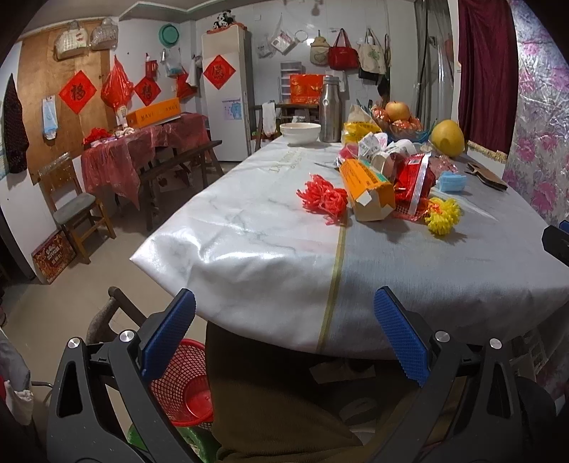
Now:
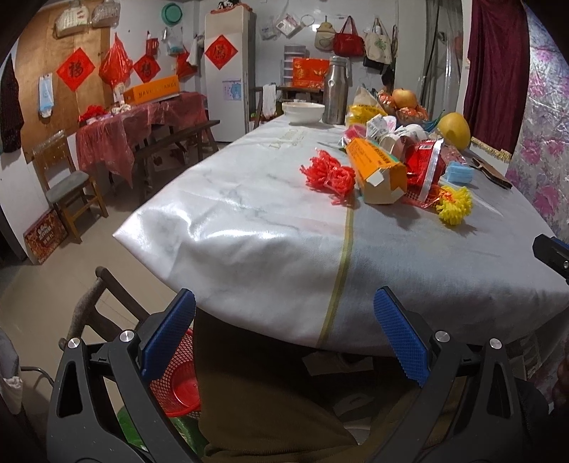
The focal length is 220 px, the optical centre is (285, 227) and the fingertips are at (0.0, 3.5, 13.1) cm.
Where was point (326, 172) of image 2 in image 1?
[319, 195]
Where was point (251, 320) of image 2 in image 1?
[257, 330]
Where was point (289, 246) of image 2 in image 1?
[287, 265]
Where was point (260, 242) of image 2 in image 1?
[261, 262]
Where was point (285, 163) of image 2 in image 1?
[284, 187]
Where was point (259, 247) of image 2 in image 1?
[260, 267]
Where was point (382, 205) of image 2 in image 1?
[373, 222]
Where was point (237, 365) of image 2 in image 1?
[245, 375]
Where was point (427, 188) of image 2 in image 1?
[415, 202]
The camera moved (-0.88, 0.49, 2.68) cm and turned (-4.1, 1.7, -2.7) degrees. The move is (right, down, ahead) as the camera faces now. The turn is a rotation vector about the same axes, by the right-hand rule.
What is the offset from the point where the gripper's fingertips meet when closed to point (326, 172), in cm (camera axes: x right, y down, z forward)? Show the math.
In image 1: (319, 195)
Lens distortion: too large to triangulate
Estimated depth: about 25.0 cm
Right of the camera: about 4.8 cm
Down from the camera: about -6.5 cm
Offset = (right, down, depth) - fingertips = (4.8, -6.5, 25.0) - (0.0, 3.5, 13.1) = (4.8, -10.0, 11.9) cm
Between the fingers? no
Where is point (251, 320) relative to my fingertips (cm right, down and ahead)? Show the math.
In image 1: (257, 330)
Lens distortion: too large to triangulate
Estimated depth: about 17.7 cm
Right of the camera: about -2.9 cm
Down from the camera: about 8.0 cm
Offset = (right, down, depth) - fingertips = (-2.9, 8.0, 17.7) - (0.0, 3.5, 13.1) = (-2.9, 4.5, 4.6) cm
Between the fingers? no
